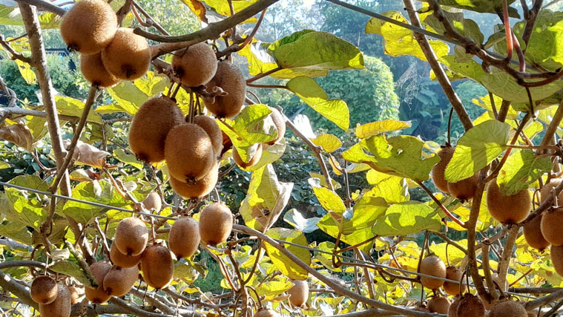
Quick question, how long is the fuzzy brown kiwi near column 153, row 128? Use a full sentence.
The maximum extent of the fuzzy brown kiwi near column 153, row 128 is roughly 5.9 cm.

From the camera, how far is the fuzzy brown kiwi near column 153, row 128? Use a full sentence.
The estimated depth of the fuzzy brown kiwi near column 153, row 128 from the camera is 63.7 cm.

Straight-line distance, the fuzzy brown kiwi near column 153, row 128 to the green leaf near column 315, row 51? Use a full sentence.
The direct distance between the fuzzy brown kiwi near column 153, row 128 and the green leaf near column 315, row 51 works out to 16.4 cm.

